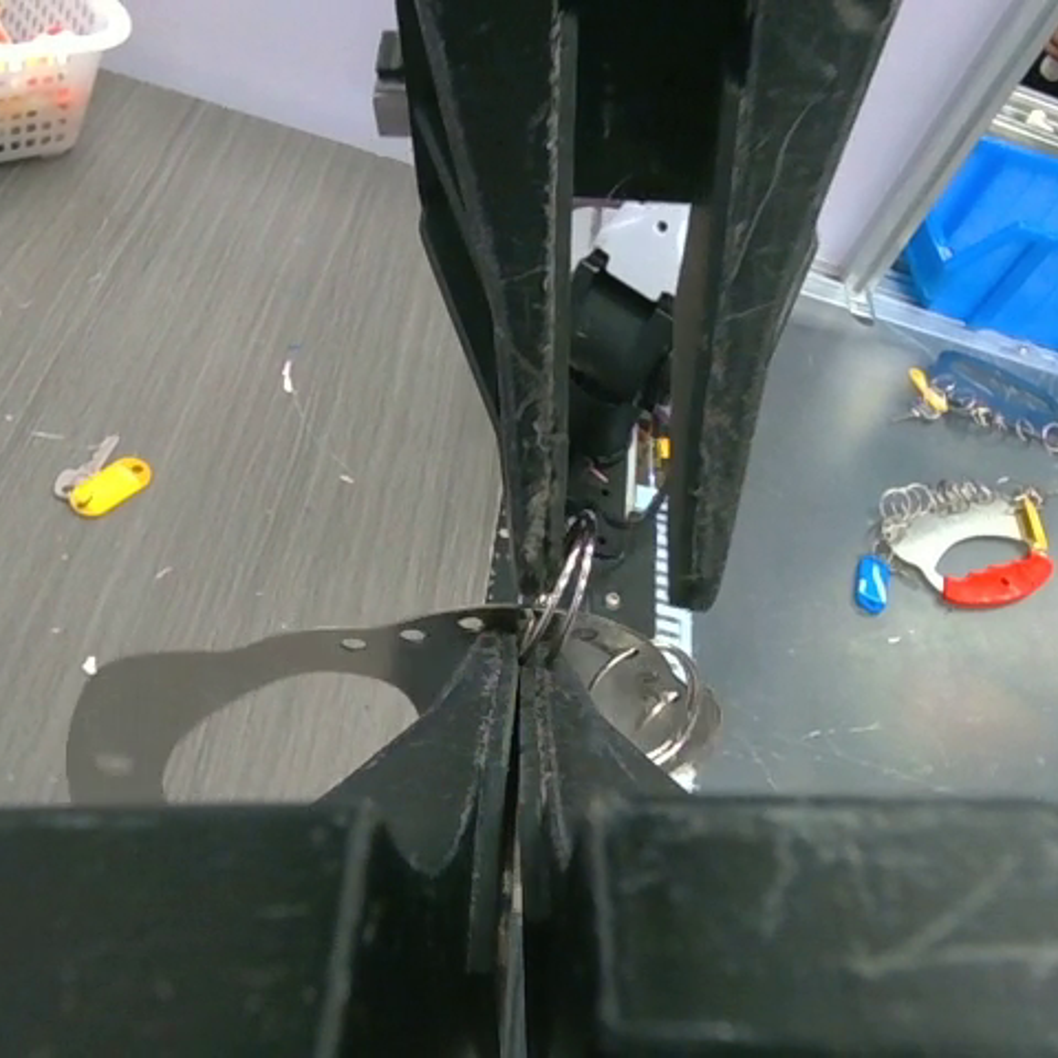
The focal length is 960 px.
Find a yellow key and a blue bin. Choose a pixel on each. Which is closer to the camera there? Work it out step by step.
Yellow key: at (122, 474), depth ~ 53.6 cm
Blue bin: at (1052, 258), depth ~ 83.4 cm
Comparison: 53.6 < 83.4
Answer: yellow key
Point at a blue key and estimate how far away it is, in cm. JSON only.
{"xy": [876, 571], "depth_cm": 65.6}
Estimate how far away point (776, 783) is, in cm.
53.9
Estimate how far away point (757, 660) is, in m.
0.589
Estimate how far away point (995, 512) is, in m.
0.734
